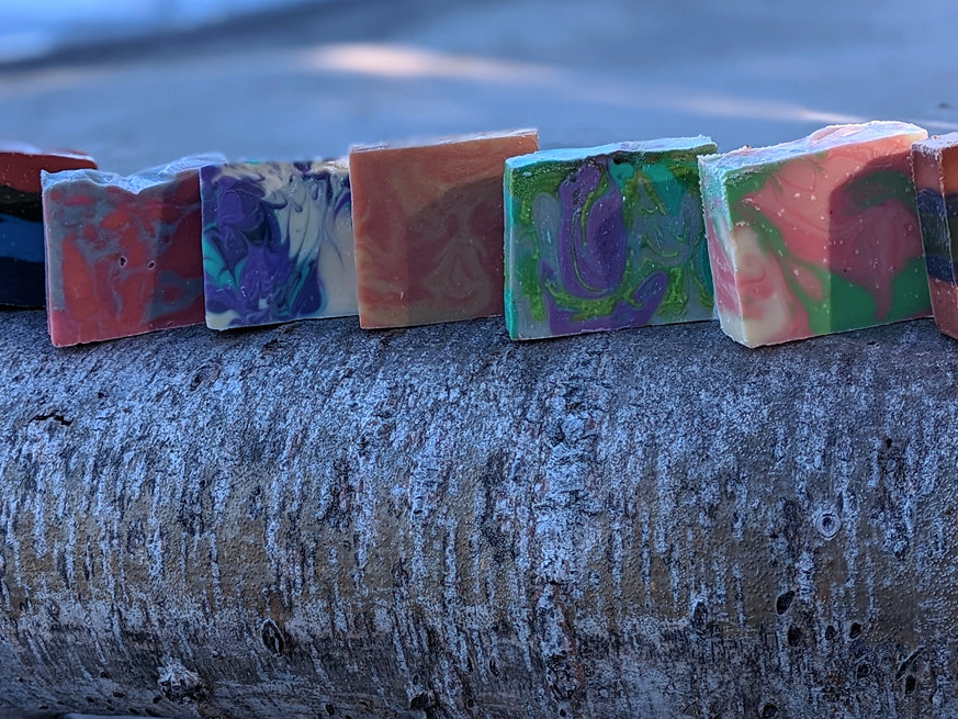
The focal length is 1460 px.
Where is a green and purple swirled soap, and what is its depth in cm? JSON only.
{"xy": [606, 238], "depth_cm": 52.7}
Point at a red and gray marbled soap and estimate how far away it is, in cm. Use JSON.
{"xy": [123, 251], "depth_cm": 56.5}
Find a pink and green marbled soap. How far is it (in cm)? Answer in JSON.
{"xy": [816, 233], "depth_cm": 49.8}
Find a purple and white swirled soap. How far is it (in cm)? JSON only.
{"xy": [277, 242], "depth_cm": 56.1}
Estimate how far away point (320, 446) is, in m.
0.501
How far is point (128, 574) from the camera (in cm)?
51.2
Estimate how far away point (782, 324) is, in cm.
49.6
